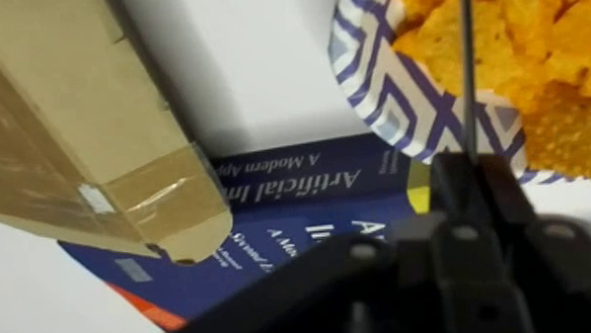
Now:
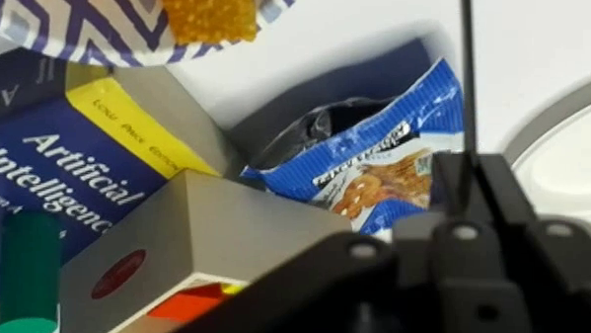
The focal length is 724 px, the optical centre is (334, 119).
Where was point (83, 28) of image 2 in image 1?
[443, 135]
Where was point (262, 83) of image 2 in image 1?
[579, 213]
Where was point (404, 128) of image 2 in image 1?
out of view
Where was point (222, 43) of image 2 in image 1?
[576, 177]
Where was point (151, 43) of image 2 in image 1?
hidden
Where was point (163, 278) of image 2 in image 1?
out of view
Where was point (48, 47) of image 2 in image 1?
[409, 148]
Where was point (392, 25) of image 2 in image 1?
out of view
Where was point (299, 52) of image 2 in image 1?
out of view
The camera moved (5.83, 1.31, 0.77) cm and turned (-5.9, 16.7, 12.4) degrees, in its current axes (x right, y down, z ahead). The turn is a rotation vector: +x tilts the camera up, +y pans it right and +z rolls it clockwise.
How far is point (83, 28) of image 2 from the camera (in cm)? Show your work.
In image 1: (443, 135)
Lens distortion: small
Without the rotation = (443, 135) rotated by (5.9, -16.7, -12.4) degrees = (225, 59)
Shift in x = 225 - 83 = 142 px
Pixels from centre = 225 - 334 = -109 px
Depth = (focal length * move right - pixels from centre * move ahead) / shift = (724 * 5.83 - (-109) * 0.77) / 142 = (4220.92 - (-83.93)) / 142 = 4304.85 / 142 = 30.3 cm
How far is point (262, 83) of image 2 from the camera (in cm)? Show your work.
In image 1: (579, 213)
Lens distortion: small
Without the rotation = (579, 213) rotated by (5.9, -16.7, -12.4) degrees = (366, 106)
Shift in x = 366 - 262 = 104 px
Pixels from centre = 366 - 334 = 32 px
Depth = (focal length * move right - pixels from centre * move ahead) / shift = (724 * 5.83 - 32 * 0.77) / 104 = (4220.92 - 24.64) / 104 = 4196.28 / 104 = 40.3 cm
